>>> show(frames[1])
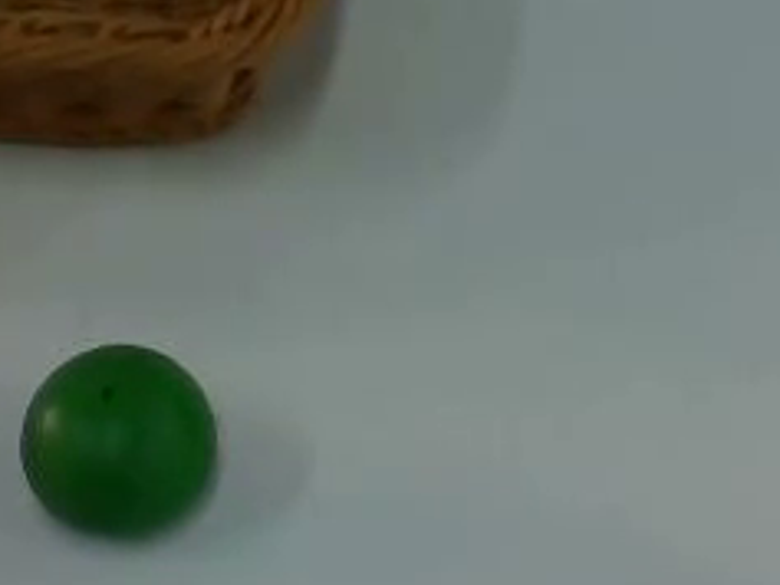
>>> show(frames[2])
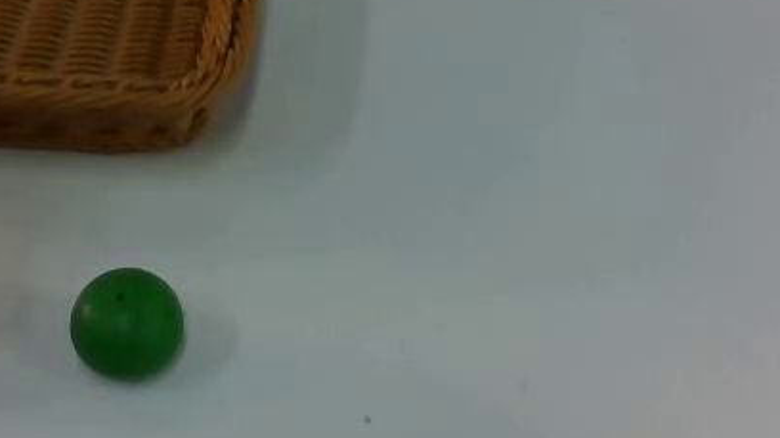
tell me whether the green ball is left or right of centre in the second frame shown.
Left
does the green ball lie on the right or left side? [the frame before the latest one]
Left
